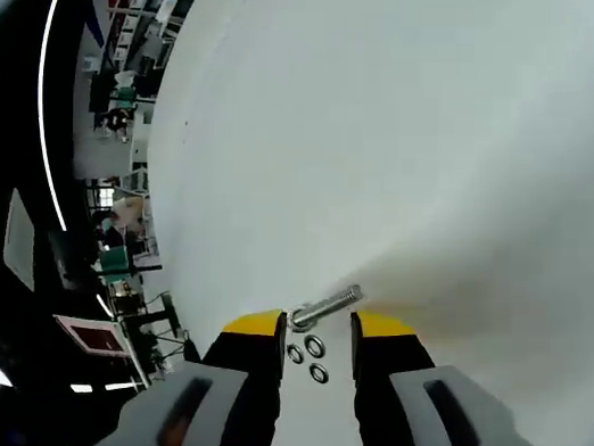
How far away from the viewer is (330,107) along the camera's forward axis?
0.13 m

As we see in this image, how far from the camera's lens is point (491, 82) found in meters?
0.06

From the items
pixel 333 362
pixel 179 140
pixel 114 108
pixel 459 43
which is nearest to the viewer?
pixel 459 43

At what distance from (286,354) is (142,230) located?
2.36m

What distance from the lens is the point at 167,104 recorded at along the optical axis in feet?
1.78

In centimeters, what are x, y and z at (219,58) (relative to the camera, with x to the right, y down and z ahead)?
(-11.3, -22.6, 26.5)

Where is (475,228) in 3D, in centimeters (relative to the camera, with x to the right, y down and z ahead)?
(7.5, 0.4, 8.2)

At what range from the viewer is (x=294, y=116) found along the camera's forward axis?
0.520ft

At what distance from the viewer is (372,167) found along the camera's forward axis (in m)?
0.12

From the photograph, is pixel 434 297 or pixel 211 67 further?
pixel 211 67

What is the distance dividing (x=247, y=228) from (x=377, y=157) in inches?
5.50

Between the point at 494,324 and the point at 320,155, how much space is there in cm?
13.6

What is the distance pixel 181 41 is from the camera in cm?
50.5

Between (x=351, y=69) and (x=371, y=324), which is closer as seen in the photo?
(x=371, y=324)

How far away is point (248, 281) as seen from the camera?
227 mm

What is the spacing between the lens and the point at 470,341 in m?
0.08

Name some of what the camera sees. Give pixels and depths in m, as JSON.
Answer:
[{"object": "washers", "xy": [315, 345], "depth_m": 0.163}, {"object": "loose bolt", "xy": [326, 305], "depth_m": 0.144}, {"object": "white table", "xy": [440, 106], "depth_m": 0.086}]

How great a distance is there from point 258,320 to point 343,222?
0.236ft
